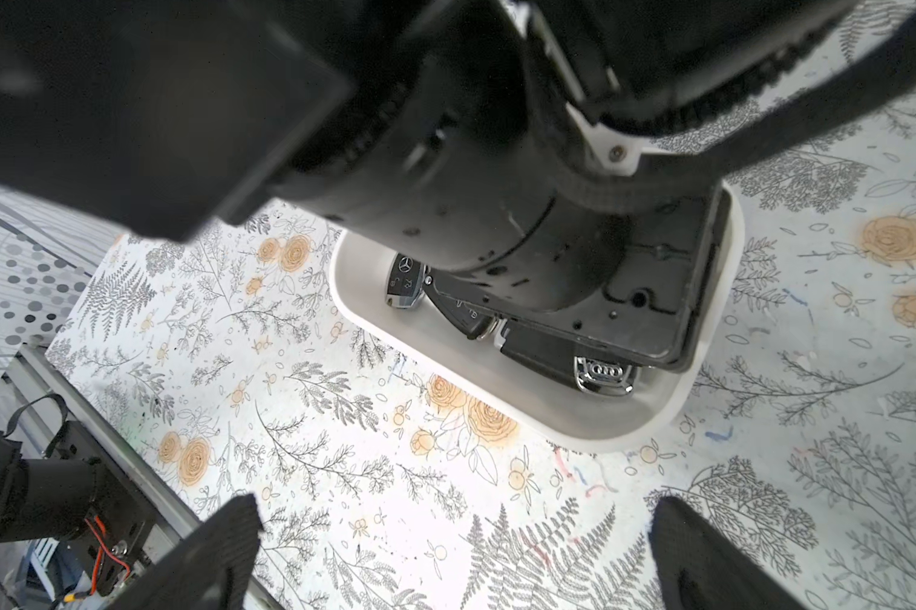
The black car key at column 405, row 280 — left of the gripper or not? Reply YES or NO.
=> YES
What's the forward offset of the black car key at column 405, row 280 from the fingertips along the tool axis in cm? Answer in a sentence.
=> Counting only the direction the gripper points, the black car key at column 405, row 280 is ahead of the jaw tips by 23.9 cm.
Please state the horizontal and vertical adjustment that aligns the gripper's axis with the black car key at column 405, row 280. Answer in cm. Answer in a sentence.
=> In the gripper's frame, pointing the fingers straight at the black car key at column 405, row 280 calls for a shift of 4.2 cm left and 5.7 cm down.
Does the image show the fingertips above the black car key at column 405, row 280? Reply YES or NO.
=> NO.
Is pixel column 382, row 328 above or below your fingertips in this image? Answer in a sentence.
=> Pixel column 382, row 328 appears above the fingertips in the image.
